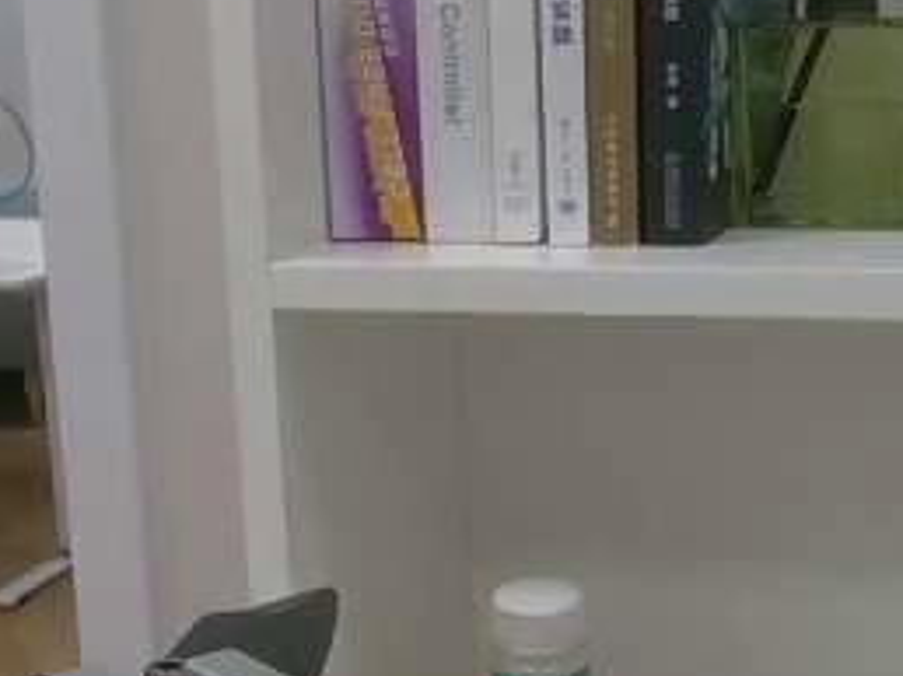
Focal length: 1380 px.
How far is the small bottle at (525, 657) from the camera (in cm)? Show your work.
Physical size ~ 3.9 cm
Endpoints: (490, 660), (584, 654)
Size in the image = sqrt((584 - 490)**2 + (660 - 654)**2) = 94 px
Distance = focal length * physical size / size in the image = 1380 * 3.9 / 94 = 57.3 cm
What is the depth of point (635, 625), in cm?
78.5
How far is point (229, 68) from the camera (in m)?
0.52
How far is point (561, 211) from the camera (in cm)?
55.8
